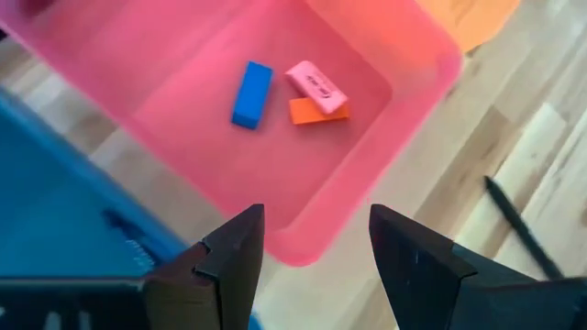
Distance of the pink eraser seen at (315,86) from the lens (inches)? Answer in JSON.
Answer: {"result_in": 9.1}
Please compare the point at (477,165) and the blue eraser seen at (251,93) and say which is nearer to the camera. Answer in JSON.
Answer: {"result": "blue eraser seen at (251,93)"}
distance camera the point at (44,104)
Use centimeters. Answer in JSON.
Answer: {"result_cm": 20.4}
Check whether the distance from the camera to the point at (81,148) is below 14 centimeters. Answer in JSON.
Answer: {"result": false}
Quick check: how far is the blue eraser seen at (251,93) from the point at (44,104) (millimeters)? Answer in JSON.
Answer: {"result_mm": 144}
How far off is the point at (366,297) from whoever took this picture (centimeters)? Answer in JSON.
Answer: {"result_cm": 24.1}
